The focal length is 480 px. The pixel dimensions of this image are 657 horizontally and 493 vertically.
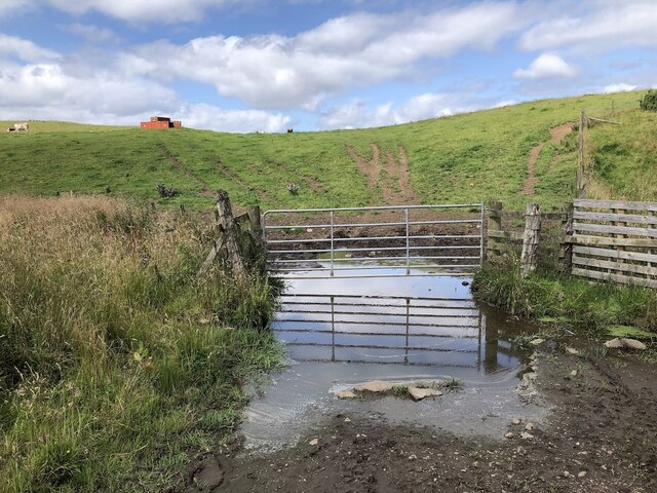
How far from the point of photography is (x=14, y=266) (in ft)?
21.0

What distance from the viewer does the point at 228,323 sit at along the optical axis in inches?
309

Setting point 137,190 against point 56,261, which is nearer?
point 56,261

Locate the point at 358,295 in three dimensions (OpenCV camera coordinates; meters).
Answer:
(0.67, 1.08, 10.73)

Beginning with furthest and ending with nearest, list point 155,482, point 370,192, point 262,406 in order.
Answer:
1. point 370,192
2. point 262,406
3. point 155,482

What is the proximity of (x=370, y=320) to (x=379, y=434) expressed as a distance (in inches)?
163

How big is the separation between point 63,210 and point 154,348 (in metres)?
7.73

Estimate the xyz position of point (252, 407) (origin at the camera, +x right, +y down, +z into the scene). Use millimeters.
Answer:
(-892, 1874, 5629)

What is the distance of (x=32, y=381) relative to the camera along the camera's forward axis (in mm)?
5070

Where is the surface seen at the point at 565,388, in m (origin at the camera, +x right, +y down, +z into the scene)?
(2.90, 1.74, 5.92)

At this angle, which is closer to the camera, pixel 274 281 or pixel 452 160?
pixel 274 281

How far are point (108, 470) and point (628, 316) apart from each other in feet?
25.9

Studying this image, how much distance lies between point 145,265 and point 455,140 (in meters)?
28.1

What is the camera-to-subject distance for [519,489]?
3.96 metres

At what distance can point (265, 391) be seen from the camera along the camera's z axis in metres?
6.06

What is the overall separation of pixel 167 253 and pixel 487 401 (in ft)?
19.5

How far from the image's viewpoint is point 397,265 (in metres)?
13.6

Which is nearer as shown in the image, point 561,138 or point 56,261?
point 56,261

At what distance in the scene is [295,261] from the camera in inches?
482

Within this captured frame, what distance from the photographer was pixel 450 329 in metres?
8.44

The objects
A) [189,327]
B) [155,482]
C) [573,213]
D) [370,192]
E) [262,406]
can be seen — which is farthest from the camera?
[370,192]

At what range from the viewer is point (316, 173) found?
28.7 m

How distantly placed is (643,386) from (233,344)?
537 cm
